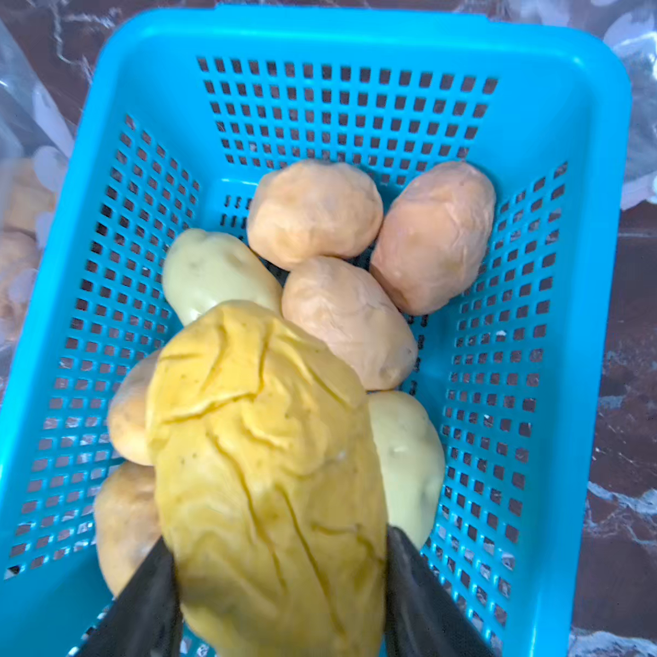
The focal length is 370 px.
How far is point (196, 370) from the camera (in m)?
0.085
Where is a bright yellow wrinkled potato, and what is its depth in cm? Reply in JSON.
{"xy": [269, 496], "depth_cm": 7.4}
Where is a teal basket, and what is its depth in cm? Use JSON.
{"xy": [229, 92], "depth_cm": 23.4}
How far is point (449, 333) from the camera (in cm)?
24.9
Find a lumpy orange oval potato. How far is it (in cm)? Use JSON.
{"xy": [433, 238], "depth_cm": 20.8}
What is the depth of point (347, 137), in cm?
23.7
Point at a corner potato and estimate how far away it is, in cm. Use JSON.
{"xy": [338, 304], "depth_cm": 20.7}
